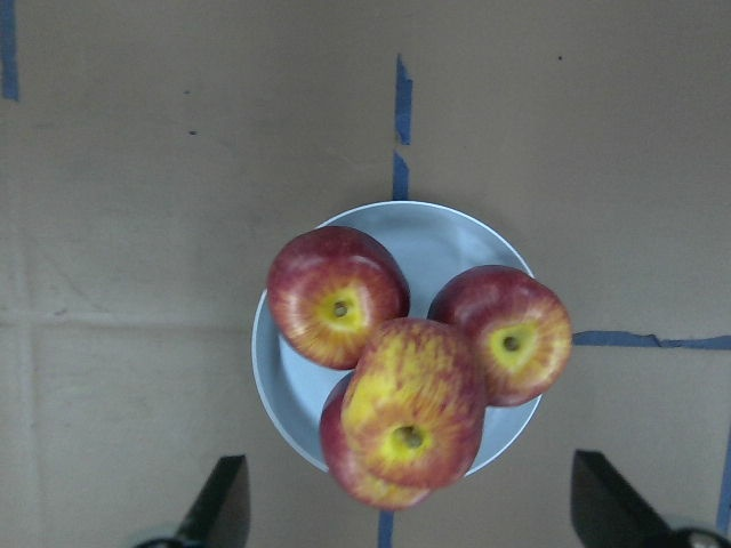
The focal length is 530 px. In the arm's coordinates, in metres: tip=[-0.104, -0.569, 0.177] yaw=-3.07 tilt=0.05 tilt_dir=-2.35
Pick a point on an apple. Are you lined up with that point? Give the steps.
Apple: at (336, 284)
Going straight down, the gripper lands at: (393, 410)
Error right in the image ≈ -0.023 m
Error up in the image ≈ 0.048 m
Image right, in the arm's axes = (cos(yaw), sin(yaw)) = (cos(-3.07), sin(-3.07)) = (-0.997, -0.072)
Image up, in the arm's axes = (-sin(yaw), cos(yaw)) = (0.072, -0.997)
Move = error right · image right + error up · image up = -0.023 · (-0.997, -0.072) + 0.048 · (0.072, -0.997) = (0.026, -0.046) m
Goal = tip + move = (-0.104, -0.569) + (0.026, -0.046) = (-0.078, -0.615) m
Length of the move = √(0.026² + (-0.046)²) = 0.053 m
Lined up (within 0.02 m)? 0.053 ≥ 0.02, so no
